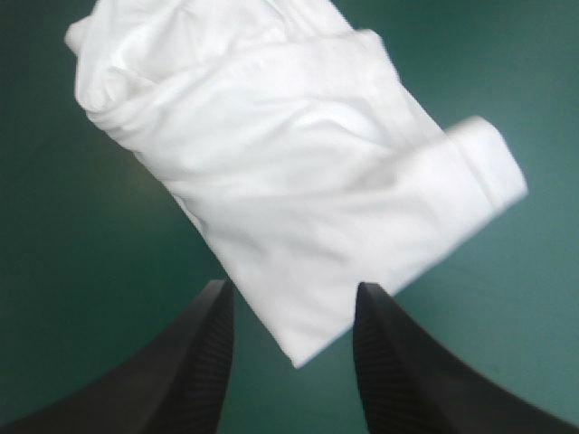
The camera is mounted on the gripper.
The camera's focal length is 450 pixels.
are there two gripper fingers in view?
yes, two dark fingers poke in from the bottom of the photo.
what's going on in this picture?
a crumpled piece of white fabric lies on a dark green surface, with the two dark fingers of a gripper reaching in from the bottom edge.
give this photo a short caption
a robot gripper over a rumpled white cloth on a dark green surface.
Where along the depth axis is point (205, 46), counting from the camera?
0.306 metres
Point (140, 355) vs point (277, 277): is the first one nearer the camera? (Y/N)
Y
Does the point located at (289, 173) lie beyond 0.17 metres of the camera? (Y/N)
Y
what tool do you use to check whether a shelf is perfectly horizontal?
a spirit level
Could you estimate how far point (217, 186) is from the camera?
0.285 metres
